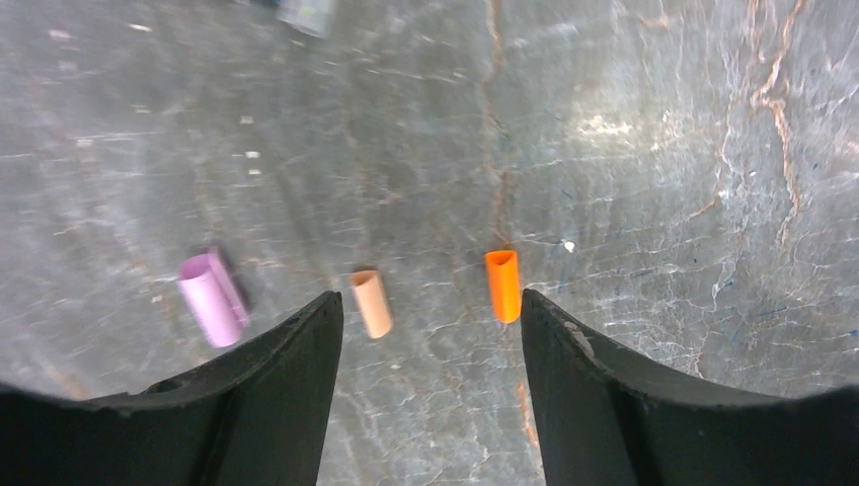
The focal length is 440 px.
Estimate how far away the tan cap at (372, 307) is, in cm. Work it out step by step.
Real size ≈ 3.2 cm
Opposite edges: (363, 271), (381, 337)
Size in pixels = √((381 - 363)² + (337 - 271)²) = 68 px
Depth = focal length · real size / size in pixels = 440 · 3.2 / 68 = 20.7 cm
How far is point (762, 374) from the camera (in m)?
0.200
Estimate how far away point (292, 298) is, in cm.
20.7
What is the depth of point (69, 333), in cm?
23.7
